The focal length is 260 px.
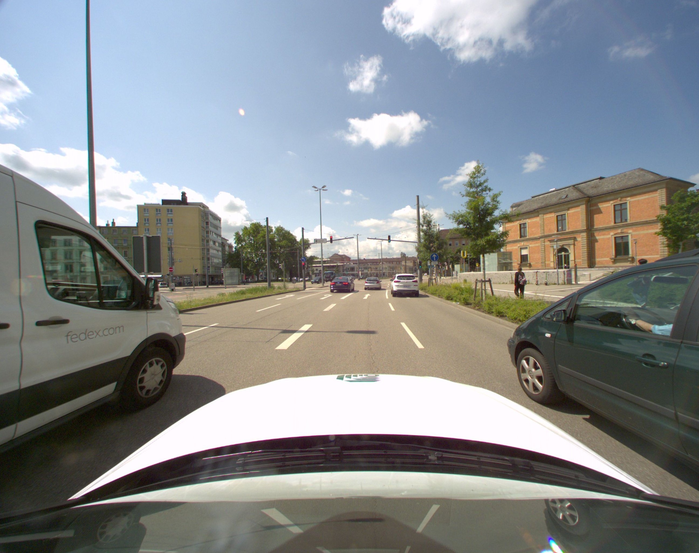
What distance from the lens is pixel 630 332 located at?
2.17 meters

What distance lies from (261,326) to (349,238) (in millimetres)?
23913

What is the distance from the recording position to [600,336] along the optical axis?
7.50 ft

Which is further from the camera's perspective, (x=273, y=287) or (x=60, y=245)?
(x=273, y=287)

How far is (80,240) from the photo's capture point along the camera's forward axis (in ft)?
7.90

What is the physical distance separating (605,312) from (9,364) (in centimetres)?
468

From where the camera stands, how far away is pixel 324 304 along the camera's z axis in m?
14.3

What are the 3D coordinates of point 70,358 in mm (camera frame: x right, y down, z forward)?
(-2432, 702, 2241)

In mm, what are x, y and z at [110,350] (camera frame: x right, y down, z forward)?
(-2433, 742, 2613)

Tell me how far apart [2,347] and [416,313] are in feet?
33.7

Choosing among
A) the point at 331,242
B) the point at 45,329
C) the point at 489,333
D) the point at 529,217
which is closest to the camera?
the point at 45,329

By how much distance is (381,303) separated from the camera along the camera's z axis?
14356mm

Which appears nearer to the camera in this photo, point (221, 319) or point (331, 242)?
point (221, 319)

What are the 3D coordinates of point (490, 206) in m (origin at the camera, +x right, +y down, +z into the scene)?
(5.63, -2.78, 10.83)

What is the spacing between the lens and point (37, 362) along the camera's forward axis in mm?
2001

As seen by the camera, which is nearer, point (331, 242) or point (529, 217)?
point (331, 242)

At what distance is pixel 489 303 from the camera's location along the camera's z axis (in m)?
9.63

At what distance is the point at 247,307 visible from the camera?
502 inches

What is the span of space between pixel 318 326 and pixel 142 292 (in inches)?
212

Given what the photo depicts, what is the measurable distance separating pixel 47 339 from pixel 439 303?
14095 mm

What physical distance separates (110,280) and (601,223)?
48046mm

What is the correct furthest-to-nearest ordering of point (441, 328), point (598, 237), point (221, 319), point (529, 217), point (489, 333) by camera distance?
point (529, 217) → point (598, 237) → point (221, 319) → point (441, 328) → point (489, 333)

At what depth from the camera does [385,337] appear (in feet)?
21.0
